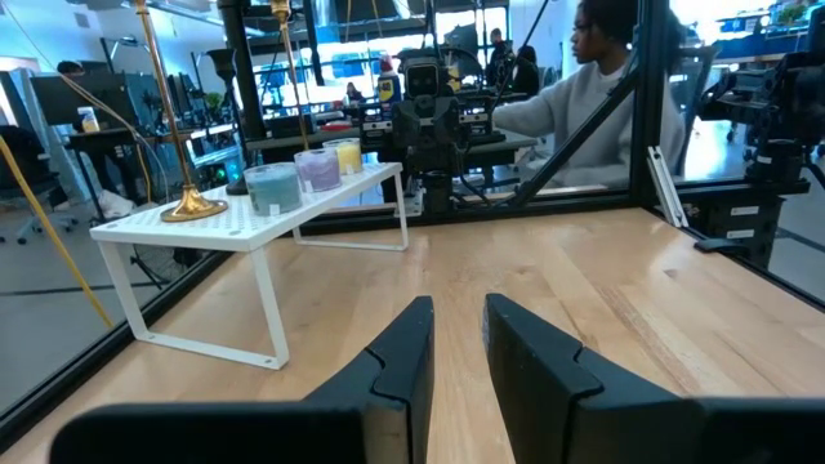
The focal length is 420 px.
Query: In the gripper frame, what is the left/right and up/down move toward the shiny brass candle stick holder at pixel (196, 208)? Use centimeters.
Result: left 24.0 cm, down 6.5 cm
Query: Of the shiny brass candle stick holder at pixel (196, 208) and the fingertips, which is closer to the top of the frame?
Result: the shiny brass candle stick holder at pixel (196, 208)
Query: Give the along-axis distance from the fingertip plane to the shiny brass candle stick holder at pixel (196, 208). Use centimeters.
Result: about 31.8 cm
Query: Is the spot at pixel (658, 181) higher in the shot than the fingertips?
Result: yes
